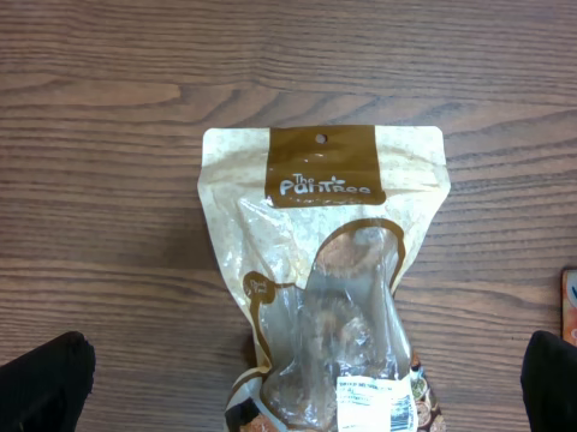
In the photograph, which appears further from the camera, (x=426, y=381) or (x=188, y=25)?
(x=188, y=25)

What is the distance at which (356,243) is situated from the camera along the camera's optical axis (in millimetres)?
227

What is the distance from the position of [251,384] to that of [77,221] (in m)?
0.157

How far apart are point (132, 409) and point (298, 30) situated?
277mm

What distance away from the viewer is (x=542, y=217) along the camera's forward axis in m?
0.254

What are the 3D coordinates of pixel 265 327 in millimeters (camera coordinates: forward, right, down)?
(244, -14, 69)

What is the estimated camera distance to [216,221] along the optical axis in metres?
0.240

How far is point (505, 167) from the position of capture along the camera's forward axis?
255 millimetres

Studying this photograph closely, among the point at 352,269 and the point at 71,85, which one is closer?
the point at 352,269

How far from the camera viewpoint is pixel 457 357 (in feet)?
0.841

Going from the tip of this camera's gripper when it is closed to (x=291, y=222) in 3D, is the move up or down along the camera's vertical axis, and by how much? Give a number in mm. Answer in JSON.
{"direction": "up", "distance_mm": 30}

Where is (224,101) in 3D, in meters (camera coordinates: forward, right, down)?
(0.260, -0.042, -0.076)

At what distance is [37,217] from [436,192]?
26.0 cm

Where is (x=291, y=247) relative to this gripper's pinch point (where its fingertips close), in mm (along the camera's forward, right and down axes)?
(133, 0, -15)

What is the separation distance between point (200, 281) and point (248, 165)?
85 mm

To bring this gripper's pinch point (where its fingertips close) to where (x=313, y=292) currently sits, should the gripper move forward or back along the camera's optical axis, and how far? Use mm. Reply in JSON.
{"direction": "forward", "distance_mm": 136}

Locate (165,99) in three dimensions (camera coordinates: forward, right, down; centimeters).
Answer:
(26.1, -8.2, -7.8)

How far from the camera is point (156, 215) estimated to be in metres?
0.262

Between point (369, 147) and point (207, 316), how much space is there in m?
0.153

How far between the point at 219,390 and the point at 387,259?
142mm

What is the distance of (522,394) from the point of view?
0.267 ft

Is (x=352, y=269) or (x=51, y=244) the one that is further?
(x=51, y=244)

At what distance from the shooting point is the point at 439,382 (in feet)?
0.842

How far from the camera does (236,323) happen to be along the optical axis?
260 millimetres

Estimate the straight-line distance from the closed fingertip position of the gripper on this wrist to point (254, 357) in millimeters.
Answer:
177
